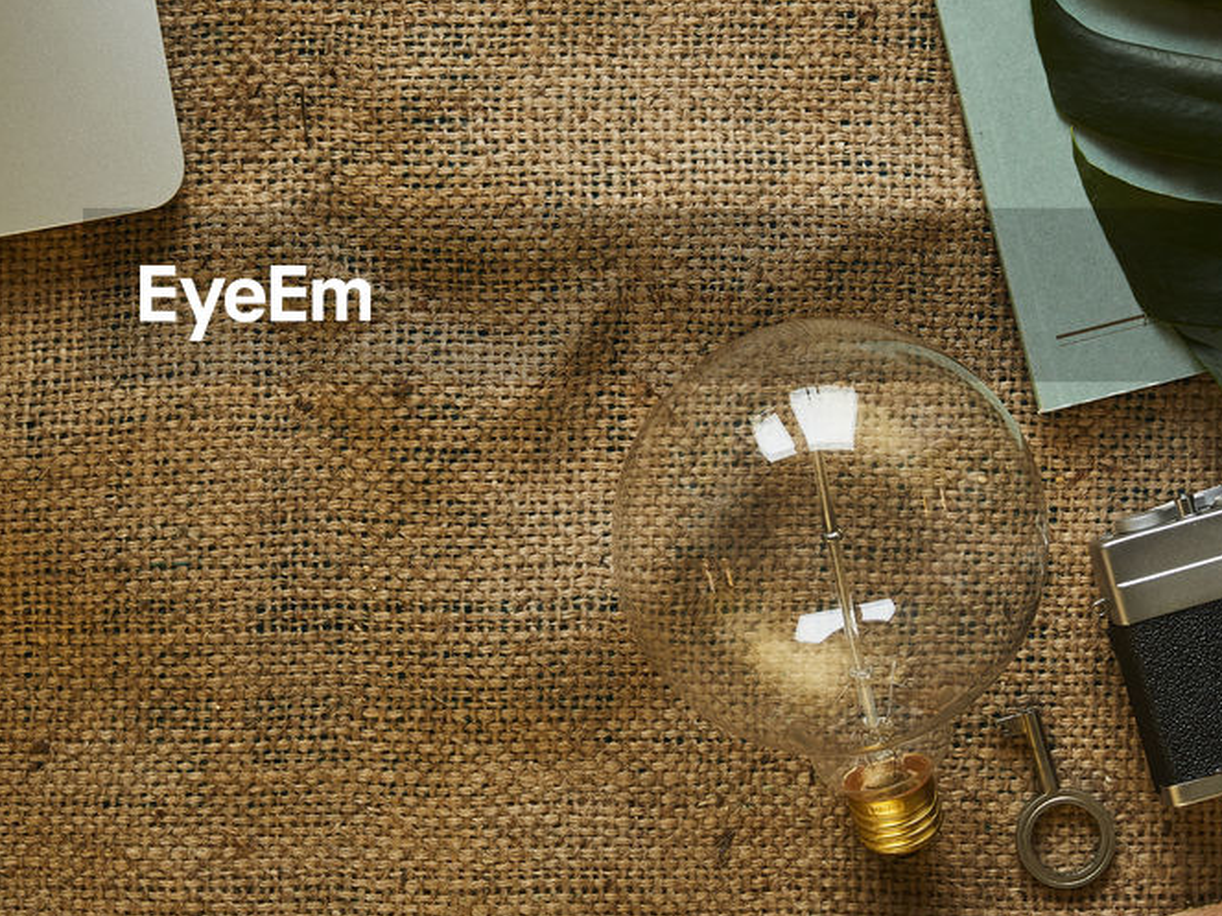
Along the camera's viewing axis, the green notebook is 685 millimeters out.
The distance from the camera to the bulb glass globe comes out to 618 millimeters.
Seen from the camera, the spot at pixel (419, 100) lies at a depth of 686 millimeters.
